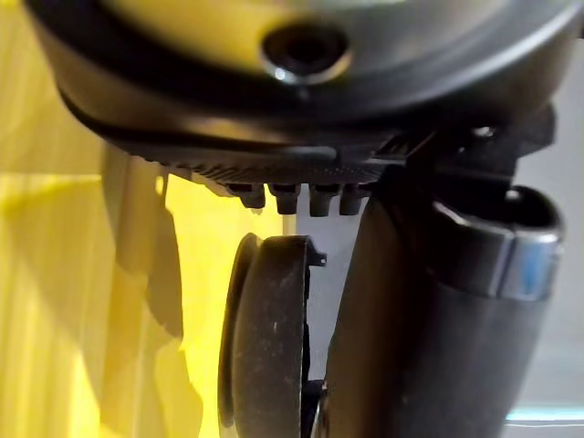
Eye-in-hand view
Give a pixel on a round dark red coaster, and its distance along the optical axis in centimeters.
not found
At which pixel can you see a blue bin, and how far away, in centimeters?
blue bin not found
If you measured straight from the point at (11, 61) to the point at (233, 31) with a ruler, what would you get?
5.0 centimetres
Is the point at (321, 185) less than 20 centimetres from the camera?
yes
